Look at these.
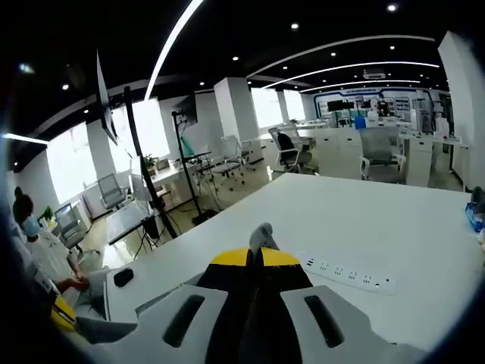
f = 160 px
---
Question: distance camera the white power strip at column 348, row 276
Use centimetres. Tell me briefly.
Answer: Maybe 29 cm.

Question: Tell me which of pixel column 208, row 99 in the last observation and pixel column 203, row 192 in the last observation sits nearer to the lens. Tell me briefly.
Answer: Should be pixel column 203, row 192 in the last observation.

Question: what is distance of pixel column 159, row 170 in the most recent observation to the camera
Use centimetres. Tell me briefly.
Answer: 257 cm, roughly.

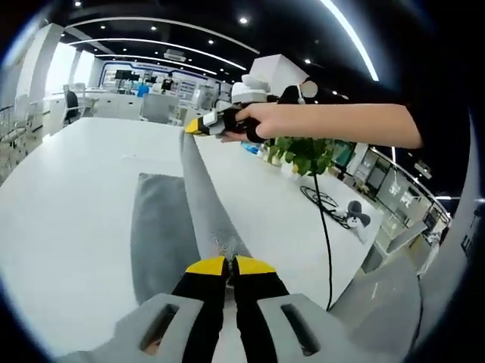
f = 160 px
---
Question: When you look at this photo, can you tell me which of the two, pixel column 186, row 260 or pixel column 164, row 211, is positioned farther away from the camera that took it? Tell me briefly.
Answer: Pixel column 164, row 211.

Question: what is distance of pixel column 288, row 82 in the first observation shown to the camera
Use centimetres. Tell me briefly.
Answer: 519 cm from the camera.

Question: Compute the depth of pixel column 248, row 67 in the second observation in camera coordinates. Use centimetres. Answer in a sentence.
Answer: Pixel column 248, row 67 in the second observation sits about 427 cm away.

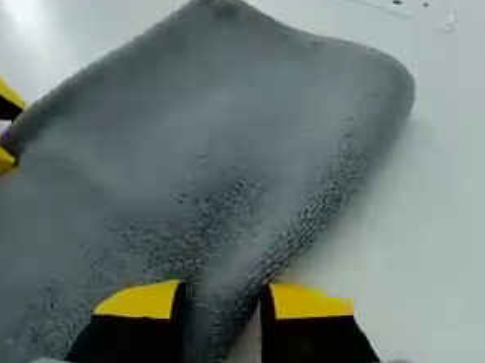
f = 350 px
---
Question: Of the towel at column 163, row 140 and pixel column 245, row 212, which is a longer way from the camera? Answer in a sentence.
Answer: I'd go with the towel at column 163, row 140.

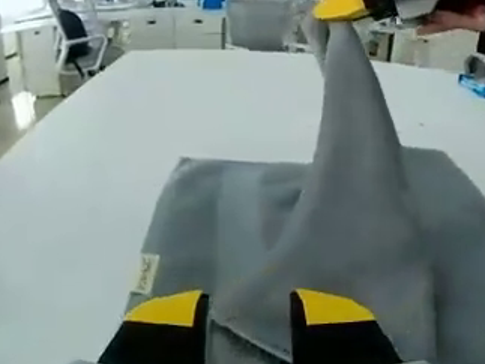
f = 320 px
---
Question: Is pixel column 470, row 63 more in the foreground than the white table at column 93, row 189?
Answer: no

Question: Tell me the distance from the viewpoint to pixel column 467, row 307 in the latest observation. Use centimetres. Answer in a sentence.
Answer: I'd estimate 19 cm.

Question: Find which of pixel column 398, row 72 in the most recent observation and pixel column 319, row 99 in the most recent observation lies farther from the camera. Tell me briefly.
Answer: Farther: pixel column 398, row 72 in the most recent observation

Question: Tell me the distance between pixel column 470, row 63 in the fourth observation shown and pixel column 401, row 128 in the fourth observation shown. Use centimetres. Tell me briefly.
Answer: Best guess: 70 cm.

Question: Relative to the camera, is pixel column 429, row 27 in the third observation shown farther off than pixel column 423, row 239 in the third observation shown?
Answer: yes

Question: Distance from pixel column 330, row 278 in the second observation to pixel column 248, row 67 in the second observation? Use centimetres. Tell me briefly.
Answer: Best guess: 573 cm.

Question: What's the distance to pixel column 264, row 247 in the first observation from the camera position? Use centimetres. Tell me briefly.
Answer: 11 cm, roughly.

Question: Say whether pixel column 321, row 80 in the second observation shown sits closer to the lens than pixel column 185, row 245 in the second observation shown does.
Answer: no

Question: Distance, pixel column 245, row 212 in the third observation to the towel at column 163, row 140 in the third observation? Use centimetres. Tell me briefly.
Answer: Just about 6 cm.

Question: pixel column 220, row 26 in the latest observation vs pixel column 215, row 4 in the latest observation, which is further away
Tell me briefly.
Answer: Pixel column 215, row 4 in the latest observation, by depth.

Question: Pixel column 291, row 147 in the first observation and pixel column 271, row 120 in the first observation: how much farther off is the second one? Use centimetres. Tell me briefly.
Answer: About 297 cm.

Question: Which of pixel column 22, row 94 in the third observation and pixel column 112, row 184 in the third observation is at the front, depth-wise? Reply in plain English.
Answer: Pixel column 112, row 184 in the third observation, by the look of it.

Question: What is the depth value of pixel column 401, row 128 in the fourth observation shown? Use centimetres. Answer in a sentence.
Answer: I'd say 50 cm.

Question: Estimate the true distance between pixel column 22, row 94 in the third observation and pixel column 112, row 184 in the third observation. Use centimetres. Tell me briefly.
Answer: Roughly 15 cm.

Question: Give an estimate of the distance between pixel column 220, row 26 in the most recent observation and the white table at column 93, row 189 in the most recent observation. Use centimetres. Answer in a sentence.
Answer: They're about 236 cm apart.

